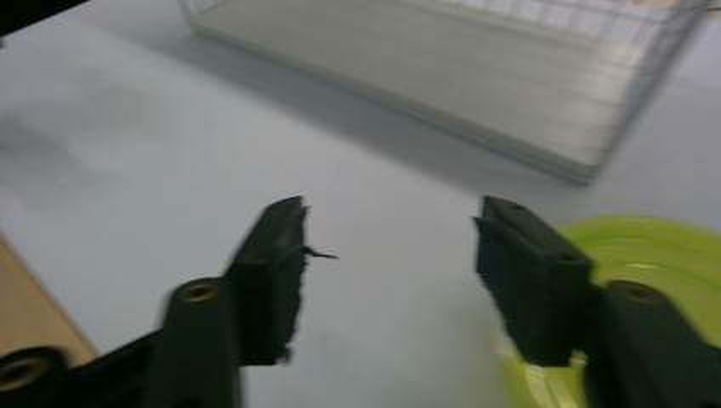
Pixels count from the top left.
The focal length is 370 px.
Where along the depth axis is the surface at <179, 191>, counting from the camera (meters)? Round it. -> 0.25 m or so.
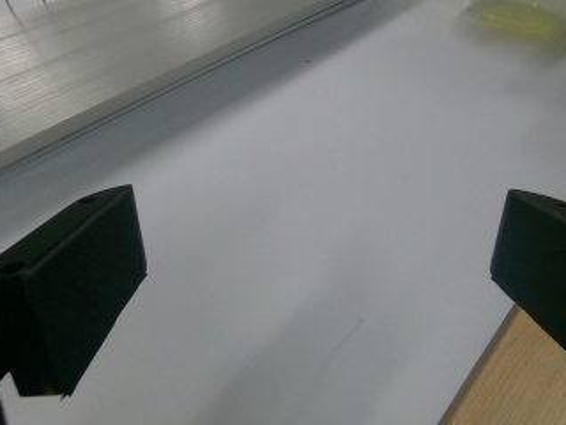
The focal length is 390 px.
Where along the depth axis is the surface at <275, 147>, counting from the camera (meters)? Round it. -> 0.23 m or so.
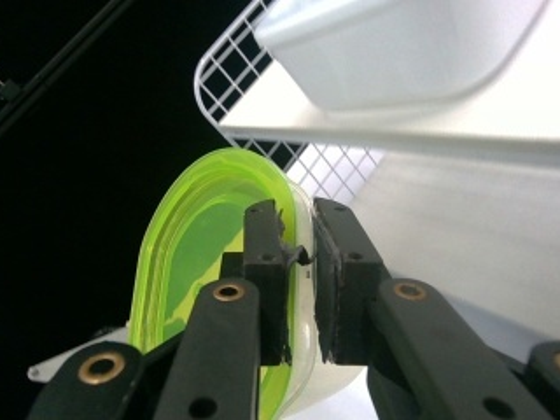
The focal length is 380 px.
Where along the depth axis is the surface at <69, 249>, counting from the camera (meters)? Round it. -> 1.09 m or so.
